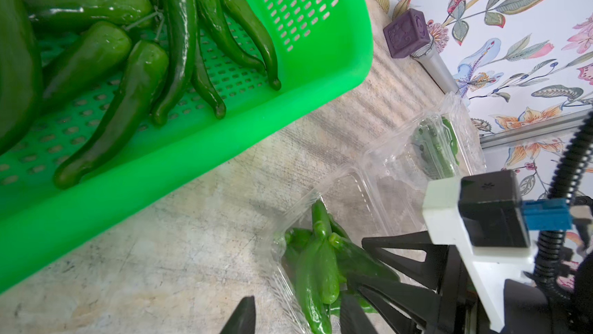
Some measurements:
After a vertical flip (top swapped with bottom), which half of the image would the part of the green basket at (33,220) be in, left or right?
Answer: left
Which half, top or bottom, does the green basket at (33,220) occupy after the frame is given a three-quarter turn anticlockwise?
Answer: top
